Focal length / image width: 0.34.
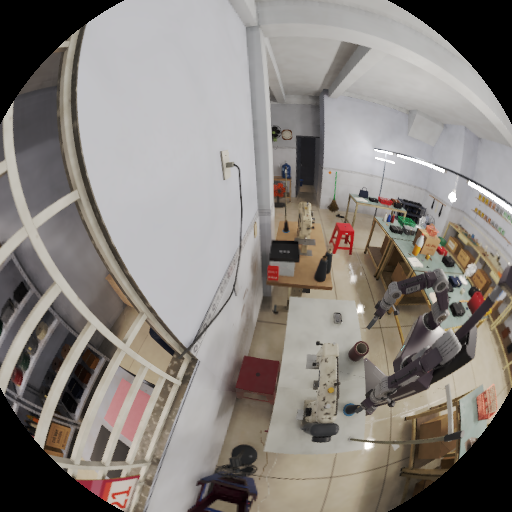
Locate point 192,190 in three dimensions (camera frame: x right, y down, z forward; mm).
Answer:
(-207, -214, 513)

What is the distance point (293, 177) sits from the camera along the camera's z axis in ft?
16.060

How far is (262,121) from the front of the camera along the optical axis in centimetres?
104.6

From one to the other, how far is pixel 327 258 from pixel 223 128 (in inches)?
45.62

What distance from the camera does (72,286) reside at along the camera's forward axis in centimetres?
120.4

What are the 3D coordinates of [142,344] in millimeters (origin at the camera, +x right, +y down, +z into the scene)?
(-1410, 1100, 1637)

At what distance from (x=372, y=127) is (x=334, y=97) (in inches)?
46.90

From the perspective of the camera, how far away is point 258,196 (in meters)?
1.452

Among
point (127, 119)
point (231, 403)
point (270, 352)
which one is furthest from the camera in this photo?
point (270, 352)

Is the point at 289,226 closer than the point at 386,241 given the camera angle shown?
Yes

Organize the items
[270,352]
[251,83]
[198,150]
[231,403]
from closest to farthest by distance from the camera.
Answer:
[198,150] < [251,83] < [231,403] < [270,352]

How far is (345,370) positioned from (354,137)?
4.661 meters

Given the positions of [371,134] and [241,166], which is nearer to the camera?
[241,166]

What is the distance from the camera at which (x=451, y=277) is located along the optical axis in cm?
106.3

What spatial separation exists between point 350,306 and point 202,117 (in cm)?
146.6

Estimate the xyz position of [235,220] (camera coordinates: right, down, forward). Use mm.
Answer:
(-116, -201, 966)

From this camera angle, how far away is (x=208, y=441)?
601mm

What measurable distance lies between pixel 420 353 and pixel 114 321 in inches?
125.75

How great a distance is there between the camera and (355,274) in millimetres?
2409

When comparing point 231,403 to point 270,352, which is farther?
point 270,352

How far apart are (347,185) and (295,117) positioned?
8.012ft

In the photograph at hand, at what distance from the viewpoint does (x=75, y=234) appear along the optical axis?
1.234 m

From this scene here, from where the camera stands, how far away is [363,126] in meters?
2.819
